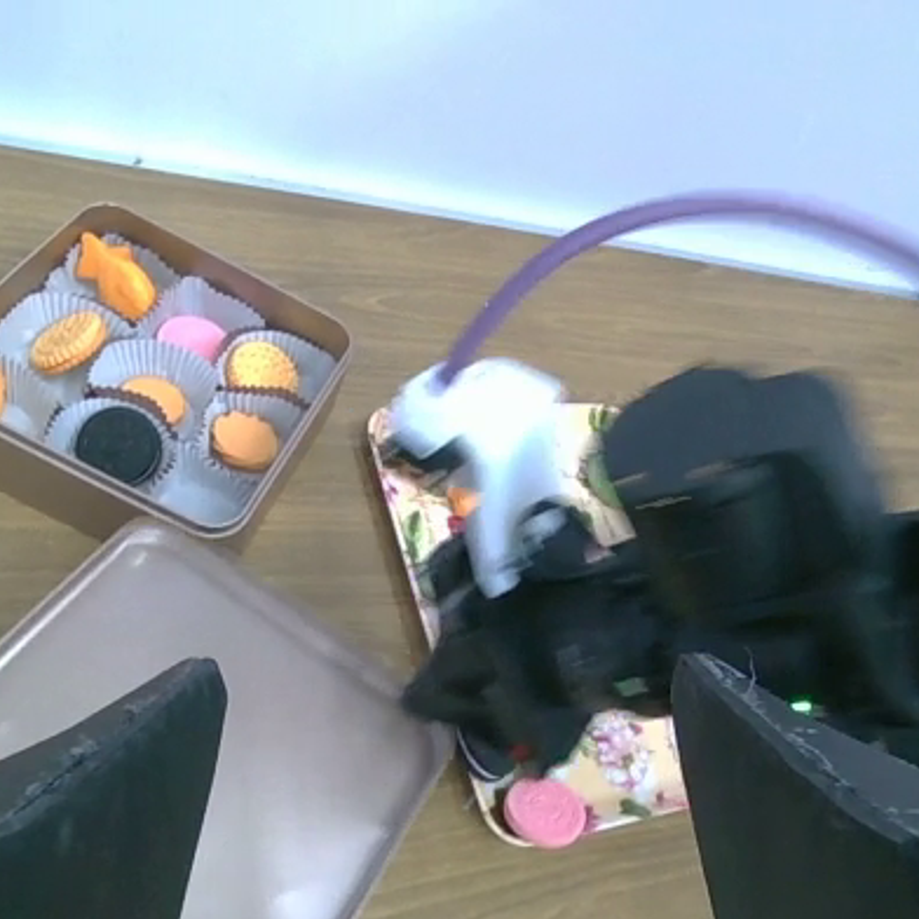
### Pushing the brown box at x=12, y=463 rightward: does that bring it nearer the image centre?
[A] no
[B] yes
[B] yes

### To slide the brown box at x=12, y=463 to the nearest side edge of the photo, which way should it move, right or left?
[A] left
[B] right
[A] left

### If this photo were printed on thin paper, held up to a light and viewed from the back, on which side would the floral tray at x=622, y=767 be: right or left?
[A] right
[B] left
[B] left

